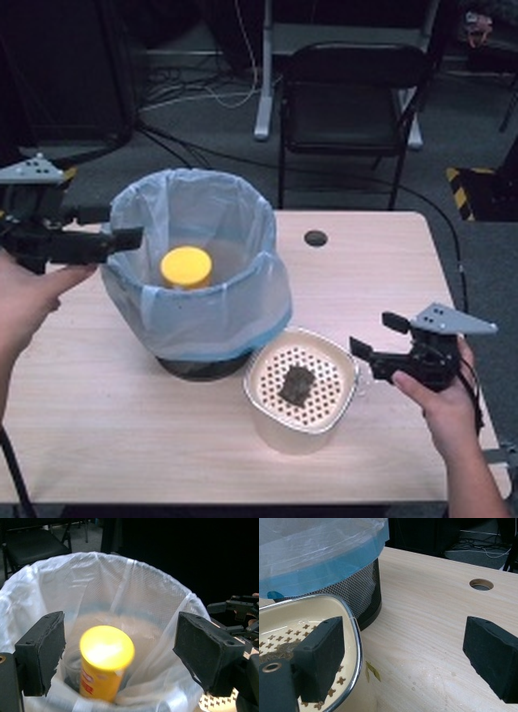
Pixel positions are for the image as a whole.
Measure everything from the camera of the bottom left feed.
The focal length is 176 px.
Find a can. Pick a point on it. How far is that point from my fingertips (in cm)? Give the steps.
Where the fingertips would meet: pixel (121, 626), depth ≈ 11.4 cm
Can: pixel (106, 661), depth ≈ 22.2 cm
Forward = object depth - fingertip depth = 22.2 - 11.4 = 10.8 cm
Right of the fingertips ≈ -0.9 cm
Down from the fingertips ≈ 5.1 cm
Total distance = √(forward² + right² + down²) = √(10.8² + (-0.9)² + 5.1²) = 12.0 cm
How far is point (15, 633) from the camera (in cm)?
18.3
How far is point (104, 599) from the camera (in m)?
0.313
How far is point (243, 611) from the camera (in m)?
0.375
